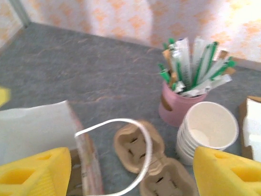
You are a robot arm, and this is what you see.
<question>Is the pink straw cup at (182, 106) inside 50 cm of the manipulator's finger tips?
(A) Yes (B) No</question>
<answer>(A)</answer>
